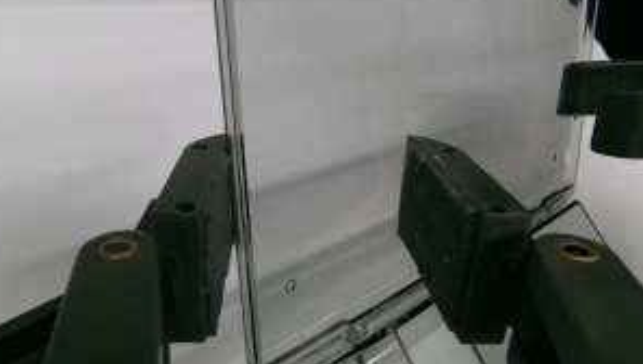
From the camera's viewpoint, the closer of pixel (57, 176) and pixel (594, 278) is pixel (594, 278).
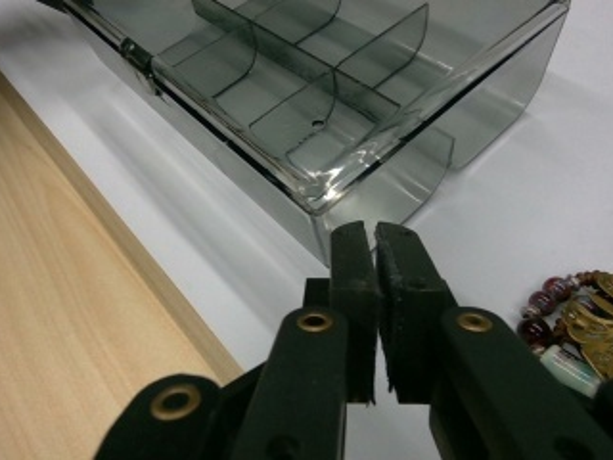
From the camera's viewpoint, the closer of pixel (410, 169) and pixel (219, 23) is pixel (410, 169).
